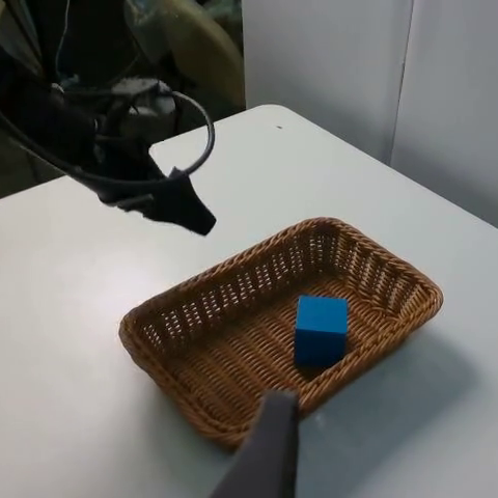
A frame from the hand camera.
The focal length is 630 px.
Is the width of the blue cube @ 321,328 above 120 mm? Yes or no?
No
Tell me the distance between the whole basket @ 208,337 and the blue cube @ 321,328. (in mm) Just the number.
135
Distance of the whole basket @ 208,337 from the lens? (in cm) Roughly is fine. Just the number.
68
